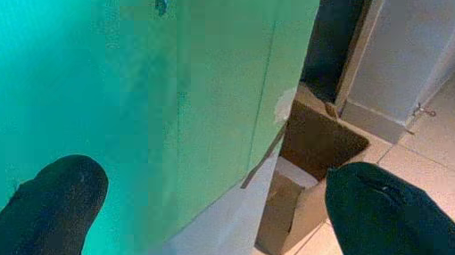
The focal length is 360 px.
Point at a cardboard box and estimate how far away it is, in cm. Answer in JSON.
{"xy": [294, 209], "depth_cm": 84.0}
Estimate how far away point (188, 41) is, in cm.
25.6
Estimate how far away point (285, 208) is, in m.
0.859
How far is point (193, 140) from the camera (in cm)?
32.5
